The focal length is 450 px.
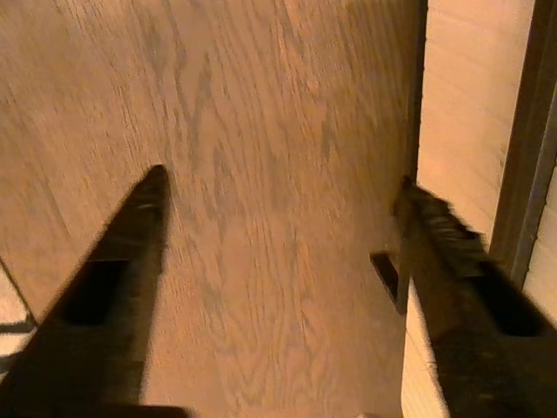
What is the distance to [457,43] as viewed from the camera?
29.0 cm

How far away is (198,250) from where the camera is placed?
52.5 cm

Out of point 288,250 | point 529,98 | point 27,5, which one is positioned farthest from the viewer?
point 288,250

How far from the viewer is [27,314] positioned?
52.6cm

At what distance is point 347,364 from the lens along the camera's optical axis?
0.670m

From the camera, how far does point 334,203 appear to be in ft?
1.713

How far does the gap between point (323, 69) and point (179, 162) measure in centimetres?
16.9

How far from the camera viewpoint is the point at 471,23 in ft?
0.896

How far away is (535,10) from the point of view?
0.642 ft

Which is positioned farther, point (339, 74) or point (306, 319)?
point (306, 319)

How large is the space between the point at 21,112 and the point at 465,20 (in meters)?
0.376

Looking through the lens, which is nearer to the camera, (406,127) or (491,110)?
(491,110)

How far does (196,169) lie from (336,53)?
0.179 meters

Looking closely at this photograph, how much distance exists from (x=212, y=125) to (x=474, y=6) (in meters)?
0.257

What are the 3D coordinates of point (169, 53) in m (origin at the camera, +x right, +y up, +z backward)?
(-0.100, 0.141, -0.409)

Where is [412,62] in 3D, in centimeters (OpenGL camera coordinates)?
(12.7, 14.0, -45.0)

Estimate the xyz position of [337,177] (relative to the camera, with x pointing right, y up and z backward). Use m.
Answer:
(0.063, 0.034, -0.506)

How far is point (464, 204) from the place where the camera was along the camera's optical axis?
12.61 inches

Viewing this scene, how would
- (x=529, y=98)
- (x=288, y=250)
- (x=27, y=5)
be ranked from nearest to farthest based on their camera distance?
(x=529, y=98) < (x=27, y=5) < (x=288, y=250)

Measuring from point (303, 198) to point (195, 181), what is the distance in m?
0.122

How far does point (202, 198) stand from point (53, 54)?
200 millimetres

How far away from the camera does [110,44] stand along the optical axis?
396 millimetres

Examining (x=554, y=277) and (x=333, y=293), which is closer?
(x=554, y=277)
